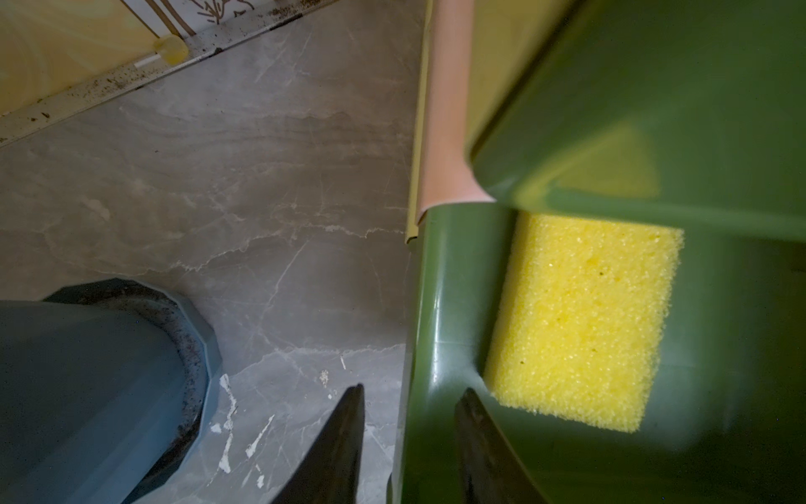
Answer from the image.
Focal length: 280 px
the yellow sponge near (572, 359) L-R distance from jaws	7 centimeters right.
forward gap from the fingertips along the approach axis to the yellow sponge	3 centimeters.
